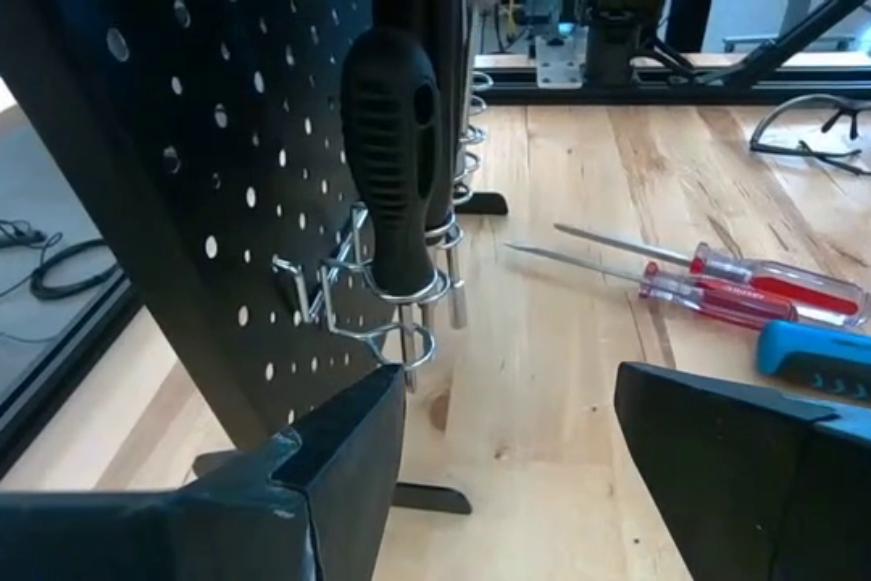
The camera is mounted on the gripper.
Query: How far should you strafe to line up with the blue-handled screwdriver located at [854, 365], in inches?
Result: Right: 7.4 inches
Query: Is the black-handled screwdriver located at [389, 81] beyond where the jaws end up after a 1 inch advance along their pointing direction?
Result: Yes
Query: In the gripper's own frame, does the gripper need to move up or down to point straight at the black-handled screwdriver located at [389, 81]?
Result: Up
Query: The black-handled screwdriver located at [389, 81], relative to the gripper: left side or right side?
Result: Left
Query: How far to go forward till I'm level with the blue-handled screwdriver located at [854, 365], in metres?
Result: 0.147 metres
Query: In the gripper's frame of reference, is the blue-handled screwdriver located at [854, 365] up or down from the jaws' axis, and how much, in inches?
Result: Down: 2.8 inches
